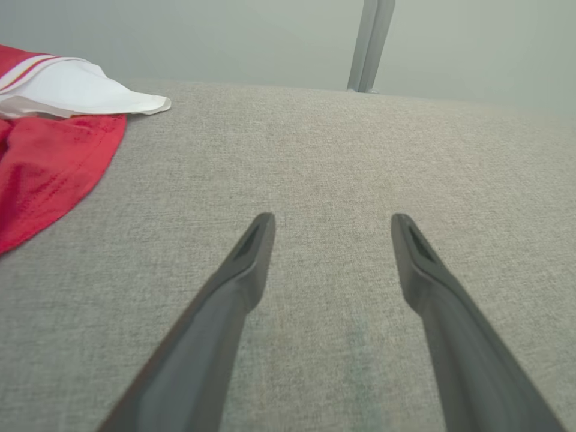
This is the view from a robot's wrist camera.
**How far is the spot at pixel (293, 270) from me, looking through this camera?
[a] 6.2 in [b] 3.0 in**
a

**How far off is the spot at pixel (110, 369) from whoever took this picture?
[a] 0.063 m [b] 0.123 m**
b

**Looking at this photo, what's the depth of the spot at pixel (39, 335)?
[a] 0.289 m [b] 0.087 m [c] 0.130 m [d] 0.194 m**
c

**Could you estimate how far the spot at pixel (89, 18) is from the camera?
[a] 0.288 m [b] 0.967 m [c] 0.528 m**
c

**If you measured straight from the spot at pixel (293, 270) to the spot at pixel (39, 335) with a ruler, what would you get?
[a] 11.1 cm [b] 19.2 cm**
a

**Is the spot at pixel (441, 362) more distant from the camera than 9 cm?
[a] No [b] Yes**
a

